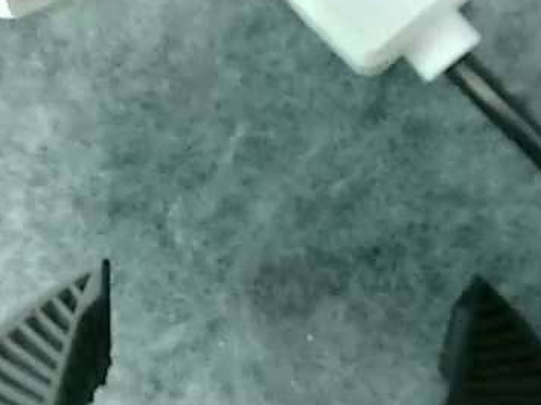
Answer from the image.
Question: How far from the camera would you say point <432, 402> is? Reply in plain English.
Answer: Seen from the camera, point <432, 402> lies at a depth of 13.0 centimetres.

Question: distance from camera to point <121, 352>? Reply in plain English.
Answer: From the lens, point <121, 352> is about 13.4 centimetres away.

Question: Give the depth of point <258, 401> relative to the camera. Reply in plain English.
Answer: The range from the camera to point <258, 401> is 13.3 centimetres.

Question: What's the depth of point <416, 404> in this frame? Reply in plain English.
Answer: Point <416, 404> sits 13.1 centimetres from the camera.

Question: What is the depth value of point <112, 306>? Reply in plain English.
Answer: Point <112, 306> lies at roughly 12.6 centimetres from the camera.

